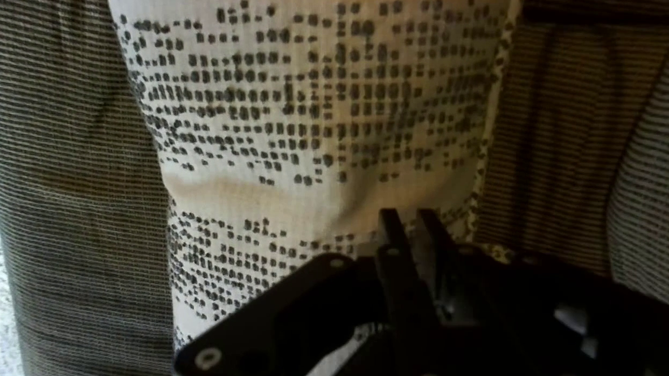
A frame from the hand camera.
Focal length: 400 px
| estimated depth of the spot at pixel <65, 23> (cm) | 30.5 |
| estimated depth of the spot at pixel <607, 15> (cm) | 28.3 |
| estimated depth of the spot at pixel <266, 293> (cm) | 10.6 |
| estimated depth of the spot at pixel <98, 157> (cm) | 34.2 |
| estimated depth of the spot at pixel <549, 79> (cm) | 30.1 |
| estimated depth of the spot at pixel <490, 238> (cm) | 34.3 |
